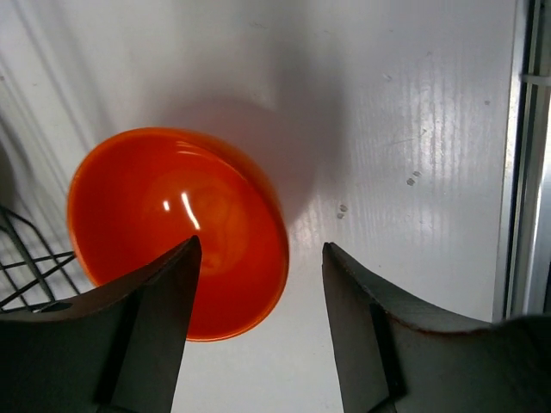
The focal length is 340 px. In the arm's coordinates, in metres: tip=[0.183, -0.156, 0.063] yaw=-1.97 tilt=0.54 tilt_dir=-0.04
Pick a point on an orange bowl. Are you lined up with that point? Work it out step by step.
Orange bowl: at (156, 187)
Where the gripper would land: (285, 204)
Gap right in the image ≈ -0.066 m
Gap up in the image ≈ 0.015 m
Image right, in the arm's axes = (cos(yaw), sin(yaw)) = (cos(-1.97), sin(-1.97)) = (-0.389, -0.921)
Image up, in the arm's axes = (-sin(yaw), cos(yaw)) = (0.921, -0.389)
Move = gap right · image right + gap up · image up = -0.066 · (-0.389, -0.921) + 0.015 · (0.921, -0.389) = (0.039, 0.055) m
Goal = tip + move = (0.183, -0.156) + (0.039, 0.055) = (0.222, -0.101) m
Length of the move = √(0.039² + 0.055²) = 0.067 m
Lined up (within 0.02 m)? 0.067 ≥ 0.02, so no
